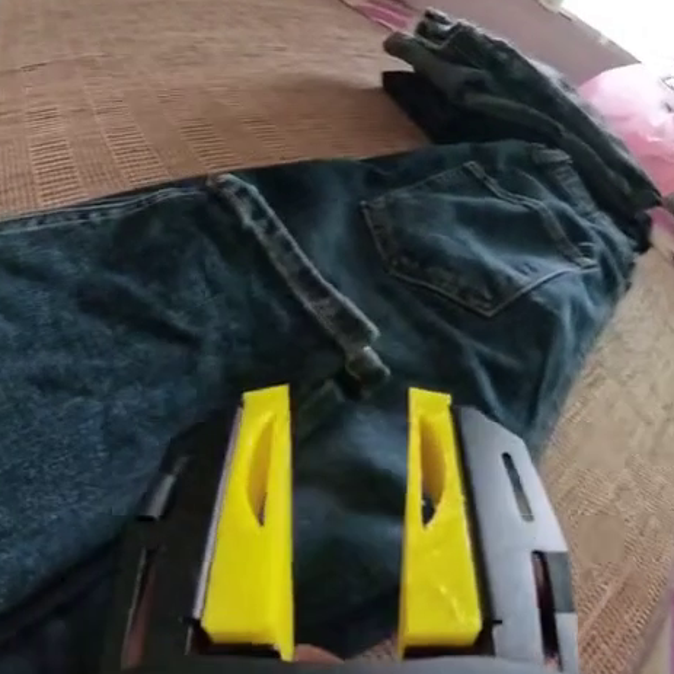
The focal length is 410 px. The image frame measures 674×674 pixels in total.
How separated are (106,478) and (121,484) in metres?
0.010

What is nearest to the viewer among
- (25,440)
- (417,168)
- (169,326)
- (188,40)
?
(25,440)

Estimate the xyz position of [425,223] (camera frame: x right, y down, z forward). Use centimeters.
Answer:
(9.2, -12.1, 42.0)

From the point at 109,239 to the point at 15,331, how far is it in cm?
11.4

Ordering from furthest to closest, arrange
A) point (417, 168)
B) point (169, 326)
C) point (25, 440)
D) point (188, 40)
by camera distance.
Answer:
1. point (188, 40)
2. point (417, 168)
3. point (169, 326)
4. point (25, 440)

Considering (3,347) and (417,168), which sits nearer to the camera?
(3,347)

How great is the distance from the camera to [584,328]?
43.4 cm

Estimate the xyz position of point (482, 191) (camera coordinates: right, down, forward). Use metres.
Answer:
(0.184, -0.190, 0.493)

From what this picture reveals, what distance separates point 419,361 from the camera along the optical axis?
34.1cm

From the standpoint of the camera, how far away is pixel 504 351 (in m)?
0.368

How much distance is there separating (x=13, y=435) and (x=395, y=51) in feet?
2.579

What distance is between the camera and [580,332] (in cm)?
42.8

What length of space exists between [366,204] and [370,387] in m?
0.209

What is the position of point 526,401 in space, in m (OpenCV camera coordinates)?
(0.173, 0.056, 0.347)

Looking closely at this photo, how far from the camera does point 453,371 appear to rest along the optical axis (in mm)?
342

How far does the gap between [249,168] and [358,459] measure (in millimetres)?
353

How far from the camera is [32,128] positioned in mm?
396

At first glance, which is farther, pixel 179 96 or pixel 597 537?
pixel 179 96

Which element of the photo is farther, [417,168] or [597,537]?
[417,168]

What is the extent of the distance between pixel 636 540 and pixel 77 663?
531 mm

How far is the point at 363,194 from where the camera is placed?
439 mm

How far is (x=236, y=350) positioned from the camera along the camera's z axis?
0.304m

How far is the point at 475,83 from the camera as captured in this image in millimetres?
533
